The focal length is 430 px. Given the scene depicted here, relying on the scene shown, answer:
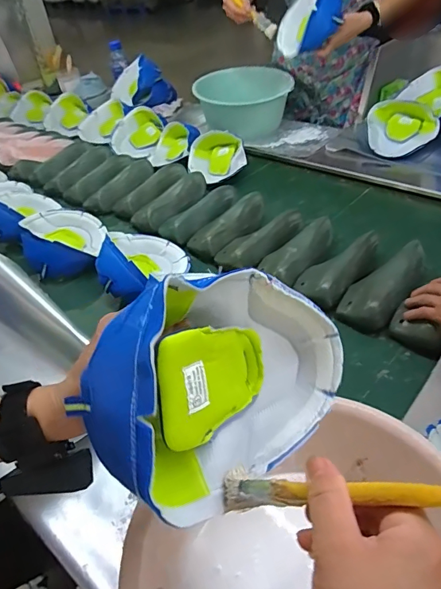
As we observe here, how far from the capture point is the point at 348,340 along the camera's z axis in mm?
726

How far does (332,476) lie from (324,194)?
100.1 cm

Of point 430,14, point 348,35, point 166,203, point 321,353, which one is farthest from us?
point 430,14

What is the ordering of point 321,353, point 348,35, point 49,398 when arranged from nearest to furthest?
point 49,398 → point 321,353 → point 348,35

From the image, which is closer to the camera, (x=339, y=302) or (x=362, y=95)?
(x=339, y=302)

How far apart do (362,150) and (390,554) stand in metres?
1.185

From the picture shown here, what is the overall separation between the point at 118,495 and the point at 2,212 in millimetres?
769

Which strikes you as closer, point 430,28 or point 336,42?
point 336,42

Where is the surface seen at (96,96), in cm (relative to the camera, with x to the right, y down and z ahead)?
(-54.1, -85.7, 193.4)

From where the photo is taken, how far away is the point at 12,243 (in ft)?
3.387

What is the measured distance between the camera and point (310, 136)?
4.507 feet

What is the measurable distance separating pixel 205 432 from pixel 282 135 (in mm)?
1278

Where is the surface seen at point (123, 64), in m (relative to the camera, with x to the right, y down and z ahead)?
(-0.371, -0.881, 1.716)

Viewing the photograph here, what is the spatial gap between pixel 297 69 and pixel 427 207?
719 mm

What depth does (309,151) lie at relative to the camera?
4.279 feet

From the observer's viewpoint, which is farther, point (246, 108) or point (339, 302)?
point (246, 108)

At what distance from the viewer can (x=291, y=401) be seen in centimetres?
35.7

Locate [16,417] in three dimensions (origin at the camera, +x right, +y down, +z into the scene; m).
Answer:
(-0.154, 0.094, 0.319)

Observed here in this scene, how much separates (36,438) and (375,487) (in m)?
0.253

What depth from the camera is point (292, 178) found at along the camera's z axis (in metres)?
1.229

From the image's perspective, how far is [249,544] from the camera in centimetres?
44.5

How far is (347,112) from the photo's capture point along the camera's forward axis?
56.21 inches

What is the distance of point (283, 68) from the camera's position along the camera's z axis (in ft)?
4.867
